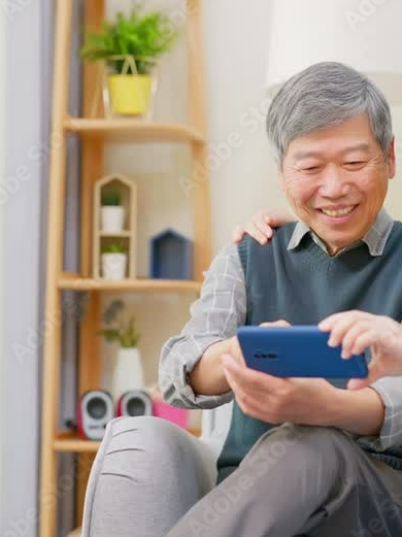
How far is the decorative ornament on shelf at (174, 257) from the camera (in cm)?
305.7
